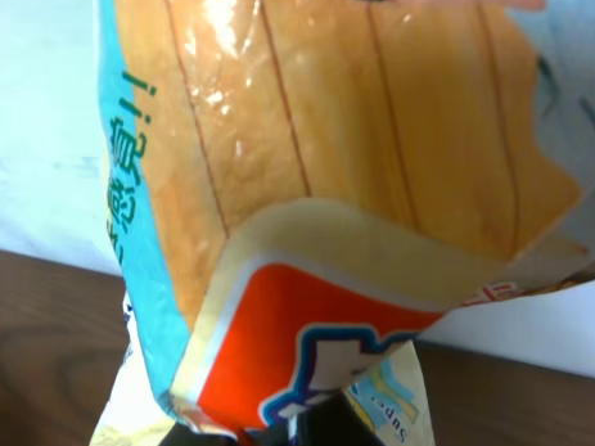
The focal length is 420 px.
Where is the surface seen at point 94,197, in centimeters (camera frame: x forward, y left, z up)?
(33.8, 17.3, 2.2)

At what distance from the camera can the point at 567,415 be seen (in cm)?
32.3

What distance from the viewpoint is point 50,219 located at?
1.248ft

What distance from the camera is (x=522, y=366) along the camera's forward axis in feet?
1.144

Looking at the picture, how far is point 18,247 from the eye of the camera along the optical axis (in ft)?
1.450

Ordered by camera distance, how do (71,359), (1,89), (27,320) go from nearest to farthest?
(1,89), (71,359), (27,320)

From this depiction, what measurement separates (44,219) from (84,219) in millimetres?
55

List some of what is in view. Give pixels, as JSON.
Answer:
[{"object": "snack packet", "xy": [334, 160]}]

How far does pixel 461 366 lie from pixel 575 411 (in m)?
0.077

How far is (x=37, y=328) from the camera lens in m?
0.381

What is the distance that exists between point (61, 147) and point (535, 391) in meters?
0.409

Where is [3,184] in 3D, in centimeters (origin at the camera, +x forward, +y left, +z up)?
(36.0, 27.4, 3.6)

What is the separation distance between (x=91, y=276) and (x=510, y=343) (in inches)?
15.42

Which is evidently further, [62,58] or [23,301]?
[23,301]

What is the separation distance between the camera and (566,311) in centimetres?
29.0

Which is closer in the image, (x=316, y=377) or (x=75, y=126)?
(x=316, y=377)

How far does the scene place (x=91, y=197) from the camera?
33.9cm

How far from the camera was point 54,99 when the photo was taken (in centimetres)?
27.2
